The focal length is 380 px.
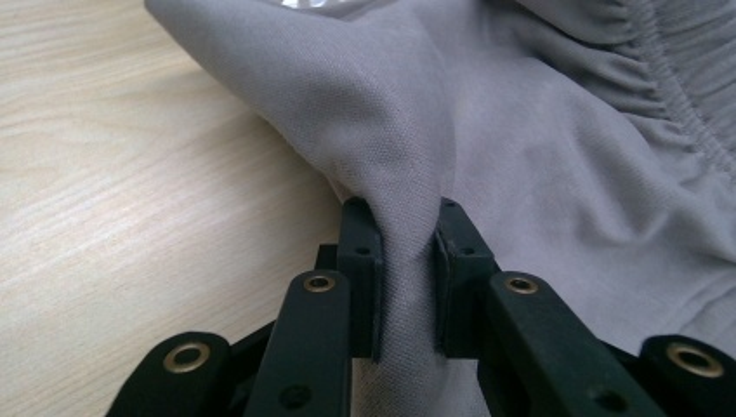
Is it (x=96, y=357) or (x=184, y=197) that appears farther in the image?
(x=184, y=197)

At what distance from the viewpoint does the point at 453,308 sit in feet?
0.249

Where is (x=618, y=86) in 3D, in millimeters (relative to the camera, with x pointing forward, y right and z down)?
(168, 112, -55)

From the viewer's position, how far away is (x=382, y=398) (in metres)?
0.079

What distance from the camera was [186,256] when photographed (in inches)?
5.51

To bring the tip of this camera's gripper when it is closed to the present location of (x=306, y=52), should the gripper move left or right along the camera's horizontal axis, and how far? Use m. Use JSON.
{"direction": "left", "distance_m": 0.023}

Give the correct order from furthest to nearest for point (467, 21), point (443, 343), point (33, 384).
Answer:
point (467, 21) > point (33, 384) > point (443, 343)

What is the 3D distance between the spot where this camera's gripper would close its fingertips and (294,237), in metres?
0.055

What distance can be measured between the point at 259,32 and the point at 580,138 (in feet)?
0.463

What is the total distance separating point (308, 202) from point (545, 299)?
0.361ft

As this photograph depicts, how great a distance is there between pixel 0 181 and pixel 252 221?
0.091 meters

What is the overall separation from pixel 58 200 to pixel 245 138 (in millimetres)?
72

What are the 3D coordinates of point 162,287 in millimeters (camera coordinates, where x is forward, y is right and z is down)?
(134, -74, 28)

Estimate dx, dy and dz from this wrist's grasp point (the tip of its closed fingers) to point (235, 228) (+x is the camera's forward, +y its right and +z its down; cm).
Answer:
(3.5, -6.2, 0.0)

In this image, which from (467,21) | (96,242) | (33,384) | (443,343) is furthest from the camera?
(467,21)

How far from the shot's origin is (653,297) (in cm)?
15.1

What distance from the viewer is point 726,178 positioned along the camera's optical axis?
162mm

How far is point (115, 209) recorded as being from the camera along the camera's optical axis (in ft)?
0.464

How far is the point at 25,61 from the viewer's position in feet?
0.521

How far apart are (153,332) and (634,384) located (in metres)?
0.135

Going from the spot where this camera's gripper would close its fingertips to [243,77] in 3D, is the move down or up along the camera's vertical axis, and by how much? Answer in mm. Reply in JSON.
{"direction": "up", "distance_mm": 38}

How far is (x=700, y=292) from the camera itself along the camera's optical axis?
5.97 inches

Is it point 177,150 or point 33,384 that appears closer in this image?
point 33,384

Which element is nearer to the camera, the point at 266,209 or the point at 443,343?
the point at 443,343

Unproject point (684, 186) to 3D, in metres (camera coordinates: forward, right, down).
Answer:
(0.160, 0.135, -0.009)

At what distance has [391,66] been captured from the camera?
3.44 inches

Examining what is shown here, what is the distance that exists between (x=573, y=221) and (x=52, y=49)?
0.765ft
